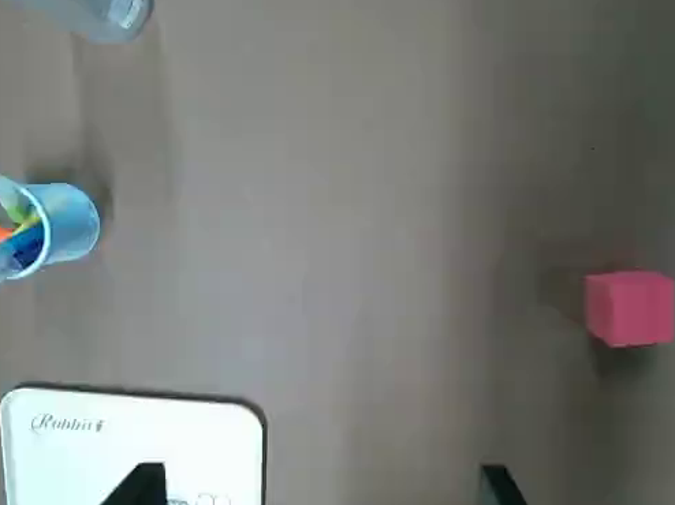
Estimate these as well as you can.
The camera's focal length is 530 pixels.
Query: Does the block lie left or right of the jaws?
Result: Right
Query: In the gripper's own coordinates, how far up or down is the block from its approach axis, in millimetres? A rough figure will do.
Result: Up by 4 mm
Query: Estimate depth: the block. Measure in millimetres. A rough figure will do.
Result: 500 mm
